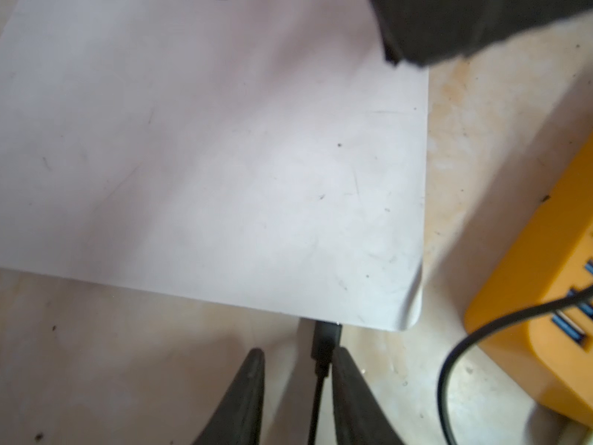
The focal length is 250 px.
Prompt: What's the depth to the black lead at (516,317)?
(A) 11 mm (B) 41 mm (C) 22 mm (D) 79 mm
Response: D

Prompt: In this picture, how far from the camera is the black charger plug at (327,339)?
(A) 325 mm (B) 146 mm (C) 98 mm (D) 218 mm
Response: C

Prompt: Judging from the image, how far is point (164,397) from the silver laptop at (204,172)?
(A) 42 mm (B) 87 mm (C) 10 mm (D) 20 mm
Response: B

Prompt: how far away is the silver laptop at (204,172) from the camera in this shot
(A) 106 mm (B) 524 mm (C) 181 mm (D) 308 mm
Response: A

Prompt: At what distance from the camera does point (286,322) appear?
(A) 107 mm (B) 387 mm (C) 204 mm
Response: A

Prompt: Estimate depth: point (164,397).
(A) 60 mm (B) 36 mm (C) 101 mm
Response: C

Prompt: Estimate depth: point (200,290).
(A) 99 mm (B) 31 mm (C) 17 mm (D) 55 mm
Response: A

